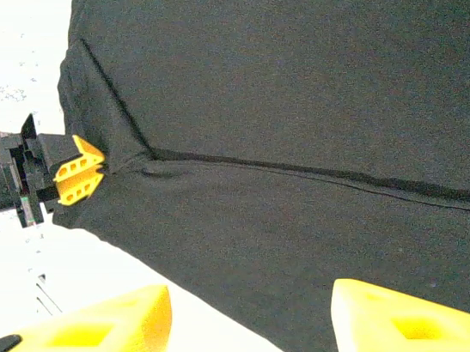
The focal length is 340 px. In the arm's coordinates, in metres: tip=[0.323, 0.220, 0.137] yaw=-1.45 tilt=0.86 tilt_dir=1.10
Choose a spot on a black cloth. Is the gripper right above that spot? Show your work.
Black cloth: pixel (304, 126)
Spot straight below the gripper: (406, 233)
Offset right in the picture ≈ -0.062 m
Offset up in the picture ≈ 0.063 m
Picture right, in the arm's axes = (cos(yaw), sin(yaw)) = (cos(-1.45), sin(-1.45)) = (0.121, -0.993)
Picture up, in the arm's axes = (-sin(yaw), cos(yaw)) = (0.993, 0.121)
Move = offset right · picture right + offset up · picture up = -0.062 · (0.121, -0.993) + 0.063 · (0.993, 0.121) = (0.055, 0.069) m
Goal = tip + move = (0.323, 0.220) + (0.055, 0.069) = (0.378, 0.289) m
Distance to move = √(0.055² + 0.069²) = 0.088 m
Lined up (within 0.02 m)? 0.088 ≥ 0.02, so no
